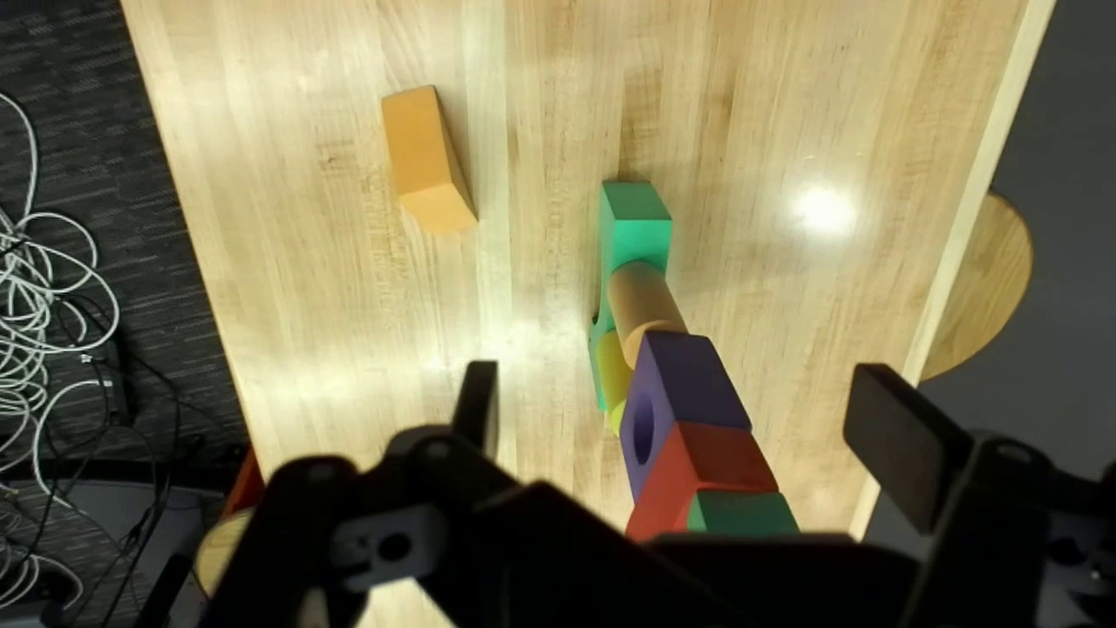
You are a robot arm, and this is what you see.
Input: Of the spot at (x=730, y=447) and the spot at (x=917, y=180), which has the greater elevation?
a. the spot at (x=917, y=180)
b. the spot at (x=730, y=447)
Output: b. the spot at (x=730, y=447)
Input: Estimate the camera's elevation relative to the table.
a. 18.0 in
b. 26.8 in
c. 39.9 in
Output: a. 18.0 in
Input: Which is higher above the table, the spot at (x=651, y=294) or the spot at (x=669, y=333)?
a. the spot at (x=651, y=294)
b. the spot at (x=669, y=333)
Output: b. the spot at (x=669, y=333)
